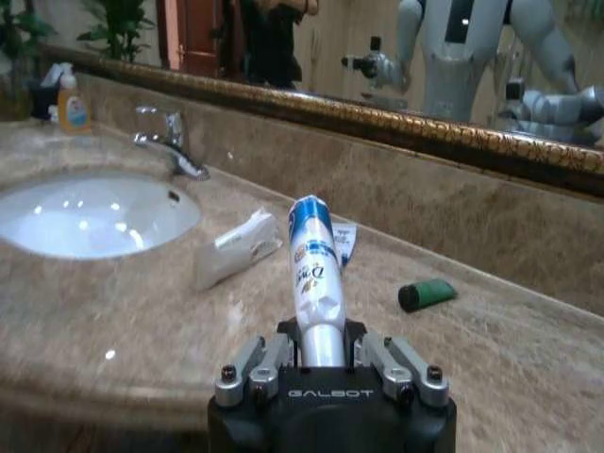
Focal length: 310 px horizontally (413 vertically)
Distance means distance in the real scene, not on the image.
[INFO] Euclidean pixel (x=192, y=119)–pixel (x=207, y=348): 25 inches
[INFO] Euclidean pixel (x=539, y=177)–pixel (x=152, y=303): 22 inches
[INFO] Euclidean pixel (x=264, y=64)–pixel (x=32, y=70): 41 inches
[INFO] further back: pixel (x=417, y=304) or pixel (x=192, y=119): pixel (x=192, y=119)
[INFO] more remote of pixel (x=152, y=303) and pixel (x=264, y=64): pixel (x=264, y=64)
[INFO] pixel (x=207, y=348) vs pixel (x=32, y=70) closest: pixel (x=207, y=348)
